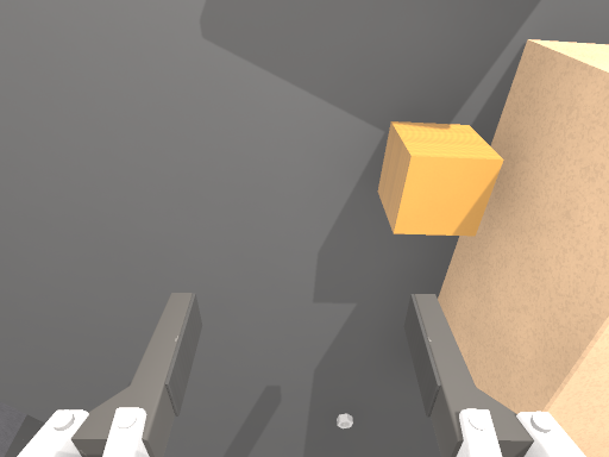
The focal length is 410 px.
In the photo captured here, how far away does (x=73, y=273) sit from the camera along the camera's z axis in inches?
7.97

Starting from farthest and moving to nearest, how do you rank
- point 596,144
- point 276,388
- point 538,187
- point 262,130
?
point 276,388
point 262,130
point 538,187
point 596,144

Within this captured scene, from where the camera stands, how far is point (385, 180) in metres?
0.169

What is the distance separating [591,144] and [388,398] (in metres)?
0.211

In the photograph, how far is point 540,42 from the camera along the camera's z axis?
145 mm

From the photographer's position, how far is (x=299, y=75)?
0.153 m

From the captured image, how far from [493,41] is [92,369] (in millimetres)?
265

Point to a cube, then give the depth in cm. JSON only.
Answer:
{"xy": [437, 179], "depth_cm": 14.3}

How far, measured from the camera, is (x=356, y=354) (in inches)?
9.72

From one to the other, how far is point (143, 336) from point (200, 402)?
0.229 feet

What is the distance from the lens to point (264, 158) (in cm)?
17.1

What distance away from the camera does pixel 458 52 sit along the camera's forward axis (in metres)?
0.150

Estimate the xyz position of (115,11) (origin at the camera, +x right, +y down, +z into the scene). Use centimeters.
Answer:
(-6.3, -7.3, 13.8)

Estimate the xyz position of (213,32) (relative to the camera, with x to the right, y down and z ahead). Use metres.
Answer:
(-0.032, -0.068, 0.143)

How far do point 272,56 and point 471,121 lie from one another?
0.083 meters

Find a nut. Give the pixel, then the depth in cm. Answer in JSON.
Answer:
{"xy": [345, 420], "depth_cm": 27.9}

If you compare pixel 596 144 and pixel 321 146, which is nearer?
pixel 596 144

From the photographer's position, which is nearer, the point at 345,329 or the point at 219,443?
the point at 345,329

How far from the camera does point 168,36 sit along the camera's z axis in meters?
0.143
